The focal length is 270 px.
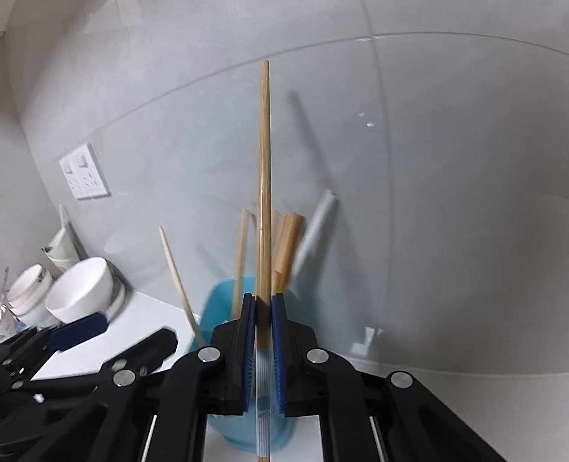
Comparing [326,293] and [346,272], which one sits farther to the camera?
[326,293]

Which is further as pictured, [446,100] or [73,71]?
[73,71]

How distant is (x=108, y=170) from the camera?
314 mm

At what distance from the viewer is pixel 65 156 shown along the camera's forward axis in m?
0.35

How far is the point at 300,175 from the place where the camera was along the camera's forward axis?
202 mm

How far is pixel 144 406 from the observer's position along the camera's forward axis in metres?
0.06

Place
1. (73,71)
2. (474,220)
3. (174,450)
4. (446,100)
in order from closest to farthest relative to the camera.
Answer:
(174,450)
(446,100)
(474,220)
(73,71)

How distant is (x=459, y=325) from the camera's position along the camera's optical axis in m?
0.21

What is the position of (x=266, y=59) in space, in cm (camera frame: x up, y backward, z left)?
(11.8, -15.9, 1.1)

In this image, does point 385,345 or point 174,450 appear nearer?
point 174,450

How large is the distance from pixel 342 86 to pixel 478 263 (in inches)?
6.47

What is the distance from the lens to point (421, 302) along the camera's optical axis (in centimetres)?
21.6

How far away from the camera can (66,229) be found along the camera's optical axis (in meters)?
0.52

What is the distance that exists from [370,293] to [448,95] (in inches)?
7.03

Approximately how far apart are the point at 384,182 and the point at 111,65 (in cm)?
29.7

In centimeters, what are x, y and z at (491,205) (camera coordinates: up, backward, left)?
(1.8, -14.6, -14.3)

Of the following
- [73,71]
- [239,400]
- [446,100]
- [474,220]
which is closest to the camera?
[239,400]

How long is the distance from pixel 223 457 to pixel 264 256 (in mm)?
268

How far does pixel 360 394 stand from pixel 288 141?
17.0 centimetres

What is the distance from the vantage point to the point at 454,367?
24.3cm

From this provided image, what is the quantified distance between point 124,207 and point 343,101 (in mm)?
333

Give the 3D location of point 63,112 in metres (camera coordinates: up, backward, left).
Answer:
(0.193, -0.290, 0.345)

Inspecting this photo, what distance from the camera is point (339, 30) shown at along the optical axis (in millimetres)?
130
